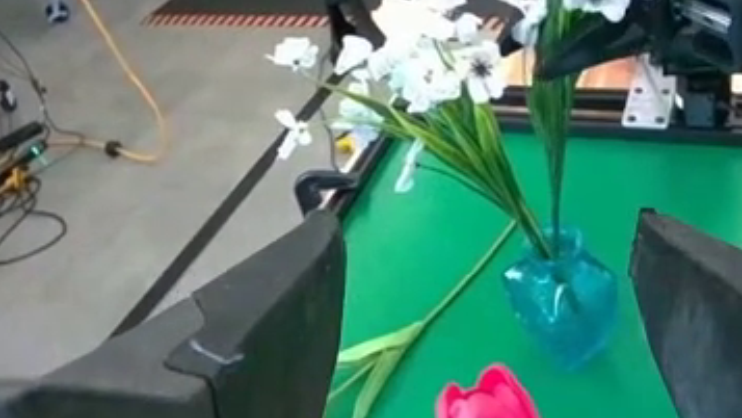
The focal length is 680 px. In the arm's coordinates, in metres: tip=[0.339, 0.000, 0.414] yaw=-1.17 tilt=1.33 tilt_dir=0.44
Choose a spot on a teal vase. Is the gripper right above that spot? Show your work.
Teal vase: pixel (562, 308)
Going straight down, the gripper lands: below the image
Error right in the image ~ 0.028 m
Error up in the image ~ 0.259 m
Image right, in the arm's axes = (cos(yaw), sin(yaw)) = (cos(-1.17), sin(-1.17)) = (0.390, -0.921)
Image up, in the arm's axes = (-sin(yaw), cos(yaw)) = (0.921, 0.390)
Move = error right * image right + error up * image up = 0.028 * (0.390, -0.921) + 0.259 * (0.921, 0.390) = (0.249, 0.075) m
Goal = tip + move = (0.339, 0.000) + (0.249, 0.075) = (0.588, 0.075) m
Length of the move = sqrt(0.249**2 + 0.075**2) = 0.260 m
Lined up (within 0.02 m)? 0.260 >= 0.02, so no
